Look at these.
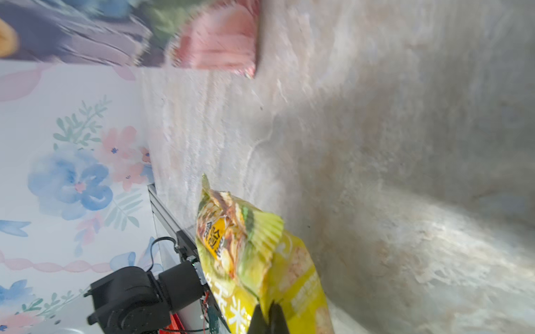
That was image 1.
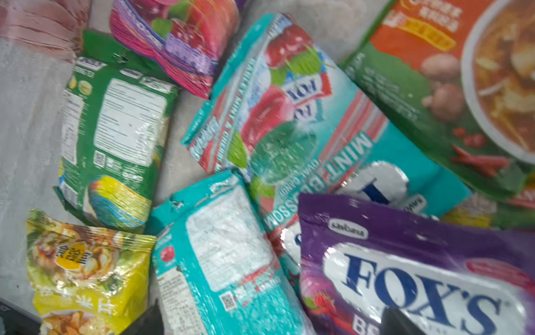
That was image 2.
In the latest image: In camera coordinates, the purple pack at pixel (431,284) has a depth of 12 cm.
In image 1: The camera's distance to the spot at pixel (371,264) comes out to 14 cm.
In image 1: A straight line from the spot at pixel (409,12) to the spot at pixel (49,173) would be 63 cm long.
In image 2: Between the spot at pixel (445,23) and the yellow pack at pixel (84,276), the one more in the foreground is the spot at pixel (445,23).
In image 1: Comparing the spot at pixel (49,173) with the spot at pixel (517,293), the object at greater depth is the spot at pixel (49,173).
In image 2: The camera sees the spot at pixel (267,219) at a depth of 18 cm.
